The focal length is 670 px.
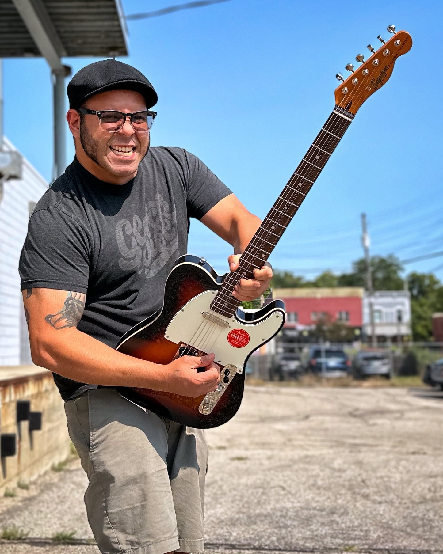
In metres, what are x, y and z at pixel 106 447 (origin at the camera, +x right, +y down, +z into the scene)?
(-0.42, 0.62, 2.43)

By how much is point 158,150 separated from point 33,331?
1.01m

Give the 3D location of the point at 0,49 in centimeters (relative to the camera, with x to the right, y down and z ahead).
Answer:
(-285, -293, 859)

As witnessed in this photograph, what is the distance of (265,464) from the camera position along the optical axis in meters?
7.75

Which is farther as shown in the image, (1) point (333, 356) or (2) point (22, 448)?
(1) point (333, 356)

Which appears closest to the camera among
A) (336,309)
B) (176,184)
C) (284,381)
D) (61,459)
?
(176,184)

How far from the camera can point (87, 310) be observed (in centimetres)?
253

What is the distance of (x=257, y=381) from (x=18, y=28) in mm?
20419

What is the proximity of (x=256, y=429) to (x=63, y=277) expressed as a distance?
958 cm

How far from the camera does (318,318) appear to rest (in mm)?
49188

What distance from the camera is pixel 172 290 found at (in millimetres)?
2580

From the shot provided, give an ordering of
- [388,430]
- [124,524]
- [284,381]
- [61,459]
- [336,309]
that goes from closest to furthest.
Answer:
[124,524] < [61,459] < [388,430] < [284,381] < [336,309]

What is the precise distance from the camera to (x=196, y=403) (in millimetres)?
2645

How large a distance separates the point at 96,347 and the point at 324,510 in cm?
376

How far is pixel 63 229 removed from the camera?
2.39 m

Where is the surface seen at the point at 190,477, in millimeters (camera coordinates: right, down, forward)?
(-123, 795, 2652)

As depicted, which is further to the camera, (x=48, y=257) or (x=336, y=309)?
(x=336, y=309)

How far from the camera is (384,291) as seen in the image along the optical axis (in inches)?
3066

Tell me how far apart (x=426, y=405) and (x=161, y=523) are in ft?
48.6

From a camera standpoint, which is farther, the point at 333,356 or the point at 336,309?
the point at 336,309

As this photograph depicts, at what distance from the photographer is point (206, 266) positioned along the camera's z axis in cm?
264

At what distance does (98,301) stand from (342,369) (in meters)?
26.0

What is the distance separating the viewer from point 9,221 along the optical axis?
13297mm
